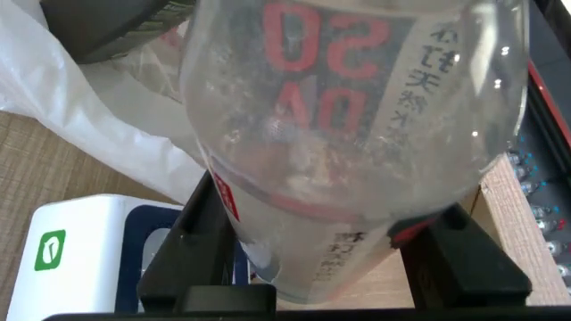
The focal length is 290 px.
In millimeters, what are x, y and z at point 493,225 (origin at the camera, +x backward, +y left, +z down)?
(-250, -184, 58)

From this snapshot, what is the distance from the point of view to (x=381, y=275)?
0.36 meters

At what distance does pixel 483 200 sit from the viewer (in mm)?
261

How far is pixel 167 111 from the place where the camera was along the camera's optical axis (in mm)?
266

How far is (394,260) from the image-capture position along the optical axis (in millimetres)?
360

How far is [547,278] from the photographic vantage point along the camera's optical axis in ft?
0.73

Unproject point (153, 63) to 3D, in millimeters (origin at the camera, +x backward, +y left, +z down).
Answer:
(-268, 122, -89)

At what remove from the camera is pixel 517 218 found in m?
0.24

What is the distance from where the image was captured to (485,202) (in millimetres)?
257

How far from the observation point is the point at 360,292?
0.36m

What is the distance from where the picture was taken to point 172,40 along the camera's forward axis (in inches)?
11.84

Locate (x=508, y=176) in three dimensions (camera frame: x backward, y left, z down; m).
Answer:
(-0.257, -0.203, 0.015)
